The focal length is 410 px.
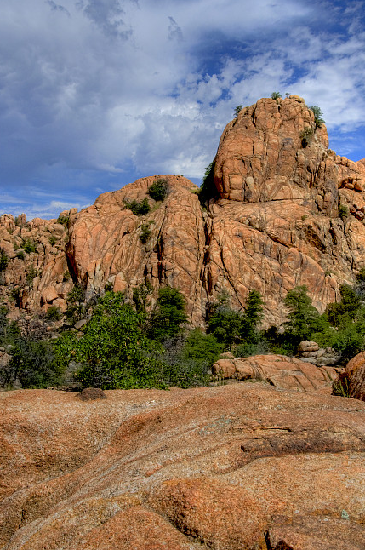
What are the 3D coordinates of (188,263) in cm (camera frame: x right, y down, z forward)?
(59, -114, 4061)

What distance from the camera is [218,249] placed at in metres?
39.8

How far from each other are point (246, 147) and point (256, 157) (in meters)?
1.53

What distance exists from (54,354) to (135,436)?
17.7m

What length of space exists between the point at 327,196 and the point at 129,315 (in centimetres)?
3389

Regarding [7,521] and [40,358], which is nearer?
[7,521]

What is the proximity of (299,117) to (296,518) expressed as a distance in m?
46.3

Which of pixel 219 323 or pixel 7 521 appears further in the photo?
pixel 219 323

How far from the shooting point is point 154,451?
19.7 ft

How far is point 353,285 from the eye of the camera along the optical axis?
3981 cm

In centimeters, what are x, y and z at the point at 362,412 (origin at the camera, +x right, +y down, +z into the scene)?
(295, 224, 675)

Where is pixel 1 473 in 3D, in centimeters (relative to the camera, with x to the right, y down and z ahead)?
(-307, 336, 706)

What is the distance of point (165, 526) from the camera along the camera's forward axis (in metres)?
4.22

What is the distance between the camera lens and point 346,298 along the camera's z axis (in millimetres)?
37774

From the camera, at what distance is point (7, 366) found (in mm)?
20874

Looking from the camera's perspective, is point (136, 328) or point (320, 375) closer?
point (136, 328)

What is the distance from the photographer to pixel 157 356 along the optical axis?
76.8ft

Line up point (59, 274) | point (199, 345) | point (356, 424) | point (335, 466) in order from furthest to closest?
point (59, 274)
point (199, 345)
point (356, 424)
point (335, 466)

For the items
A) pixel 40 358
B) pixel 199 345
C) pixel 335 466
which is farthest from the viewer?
pixel 199 345

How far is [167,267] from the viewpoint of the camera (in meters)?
40.3

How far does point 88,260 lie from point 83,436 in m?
39.3

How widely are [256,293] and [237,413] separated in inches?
1211

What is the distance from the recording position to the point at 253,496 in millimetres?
4339
